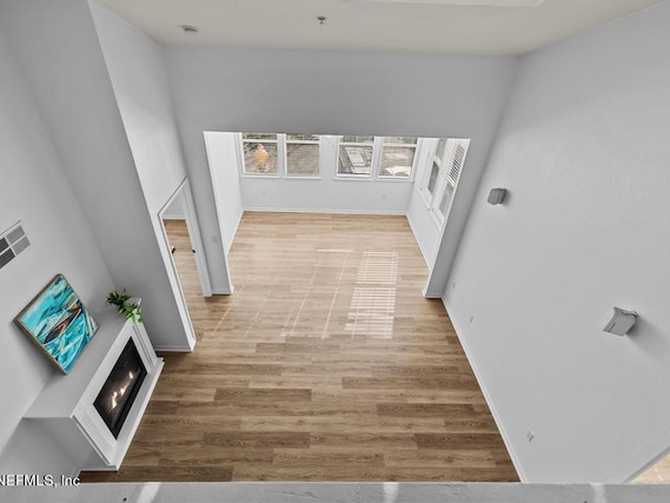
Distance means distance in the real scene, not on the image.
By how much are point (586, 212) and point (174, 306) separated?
12.9 feet

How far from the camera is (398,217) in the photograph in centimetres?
737

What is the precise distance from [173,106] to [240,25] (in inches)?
54.6

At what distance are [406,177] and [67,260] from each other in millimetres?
6071

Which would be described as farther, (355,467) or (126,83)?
(355,467)

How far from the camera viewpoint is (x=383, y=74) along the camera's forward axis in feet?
10.9

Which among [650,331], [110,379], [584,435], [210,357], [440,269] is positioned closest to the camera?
[650,331]

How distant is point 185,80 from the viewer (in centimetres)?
322

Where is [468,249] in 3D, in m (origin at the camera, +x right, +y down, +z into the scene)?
(1.76, -0.03, 4.38)

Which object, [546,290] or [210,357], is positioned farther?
[210,357]

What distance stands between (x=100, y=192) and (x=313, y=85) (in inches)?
89.0

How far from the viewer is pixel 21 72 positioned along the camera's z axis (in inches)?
84.3

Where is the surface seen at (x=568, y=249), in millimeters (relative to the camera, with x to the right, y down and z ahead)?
(1807, -18, 2596)

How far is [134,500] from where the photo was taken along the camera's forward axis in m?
0.59

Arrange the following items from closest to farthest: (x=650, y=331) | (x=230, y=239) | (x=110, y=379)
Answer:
(x=650, y=331) → (x=110, y=379) → (x=230, y=239)

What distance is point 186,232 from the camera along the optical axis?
6.45m

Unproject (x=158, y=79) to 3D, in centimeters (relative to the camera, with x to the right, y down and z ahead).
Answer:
(-168, -163, 299)

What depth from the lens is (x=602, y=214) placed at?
7.50 ft

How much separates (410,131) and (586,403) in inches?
114

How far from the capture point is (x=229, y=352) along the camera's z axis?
13.3 ft

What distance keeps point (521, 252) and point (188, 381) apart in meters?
3.84

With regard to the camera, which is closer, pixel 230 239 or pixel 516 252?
pixel 516 252

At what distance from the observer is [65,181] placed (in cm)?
259
